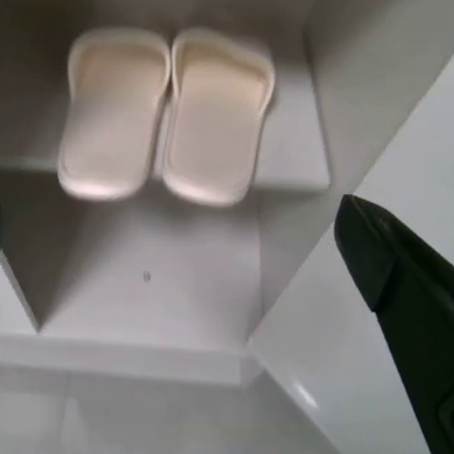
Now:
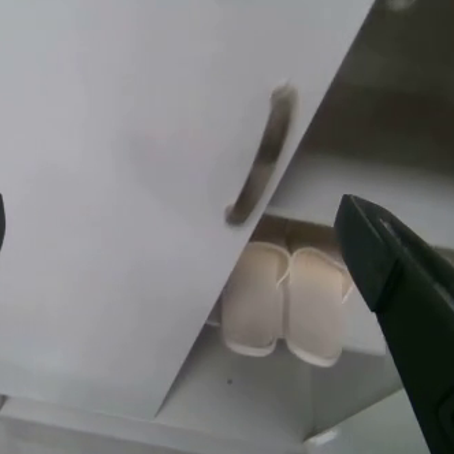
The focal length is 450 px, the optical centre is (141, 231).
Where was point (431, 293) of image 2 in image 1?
on the gripper
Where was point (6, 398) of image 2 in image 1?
out of view
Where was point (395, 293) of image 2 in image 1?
on the gripper
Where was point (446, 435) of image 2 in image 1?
on the gripper
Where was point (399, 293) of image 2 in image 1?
on the gripper
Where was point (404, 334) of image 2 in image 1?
on the gripper
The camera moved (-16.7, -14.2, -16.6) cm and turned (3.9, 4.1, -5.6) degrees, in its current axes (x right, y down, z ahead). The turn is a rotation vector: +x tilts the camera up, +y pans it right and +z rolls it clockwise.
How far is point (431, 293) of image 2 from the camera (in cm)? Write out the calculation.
Same point in image 1: it moves with the camera, so can't triangulate
Estimated depth: about 8.7 cm
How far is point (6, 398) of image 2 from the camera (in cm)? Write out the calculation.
Same point in image 1: out of view, so can't triangulate
Estimated depth: about 75.3 cm
